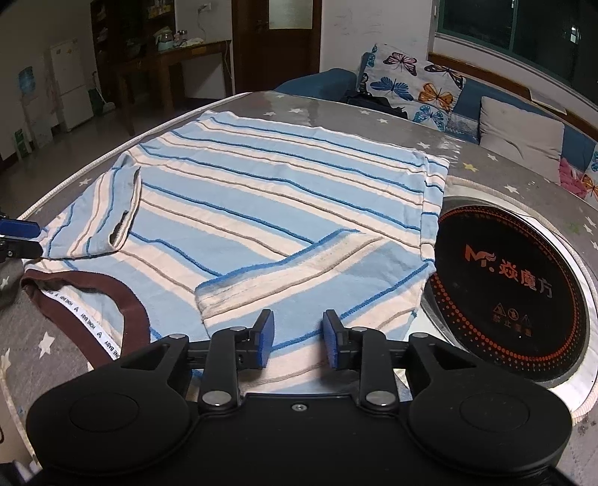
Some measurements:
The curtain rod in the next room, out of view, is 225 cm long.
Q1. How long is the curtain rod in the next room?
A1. 225 cm

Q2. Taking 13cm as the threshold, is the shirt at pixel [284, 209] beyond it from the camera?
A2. yes

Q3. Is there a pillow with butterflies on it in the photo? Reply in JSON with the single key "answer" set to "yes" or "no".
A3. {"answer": "yes"}

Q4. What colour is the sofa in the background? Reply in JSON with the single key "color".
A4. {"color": "blue"}

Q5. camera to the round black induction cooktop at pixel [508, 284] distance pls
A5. approximately 20.4cm

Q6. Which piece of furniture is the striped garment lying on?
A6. The grey table

